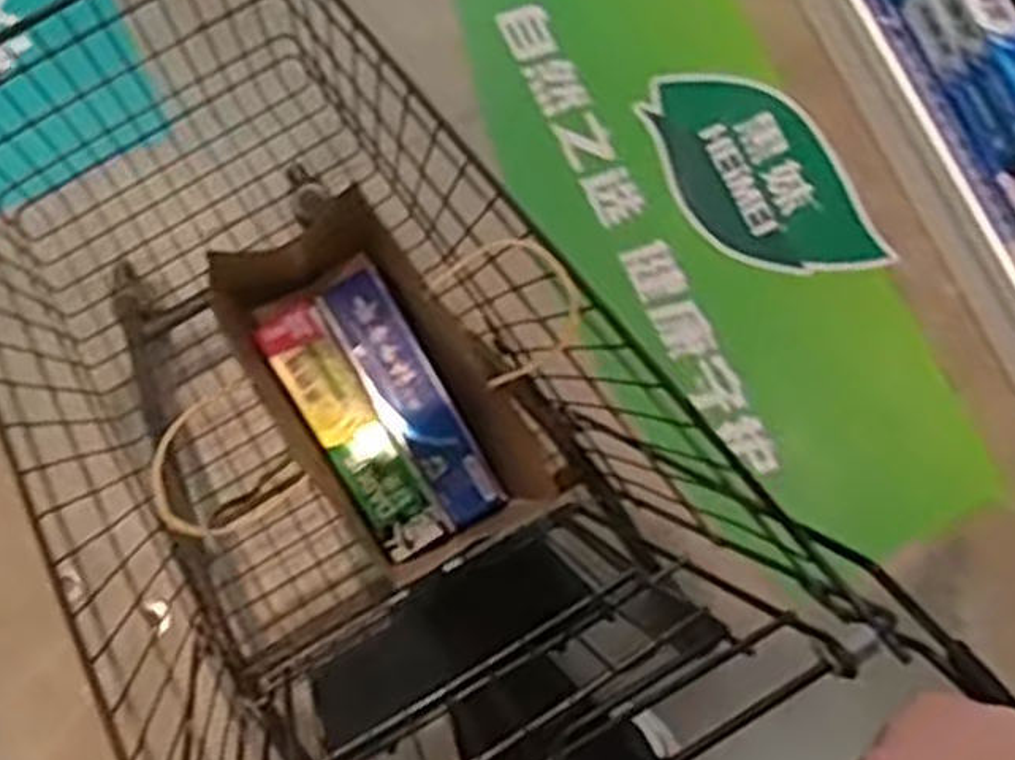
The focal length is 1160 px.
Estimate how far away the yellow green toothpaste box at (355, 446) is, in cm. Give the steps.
Edges: (274, 306), (424, 549)
Actual size ≈ 23.4 cm
Size in pixels = √((424 - 274)² + (549 - 306)²) = 286 px
Distance from the camera = focal length × actual size / size in pixels = 1160 × 23.4 / 286 = 94.9 cm
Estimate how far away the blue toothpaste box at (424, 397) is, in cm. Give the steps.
Edges: (340, 274), (478, 519)
Actual size ≈ 23.6 cm
Size in pixels = √((478 - 340)² + (519 - 274)²) = 281 px
Distance from the camera = focal length × actual size / size in pixels = 1160 × 23.6 / 281 = 97.4 cm
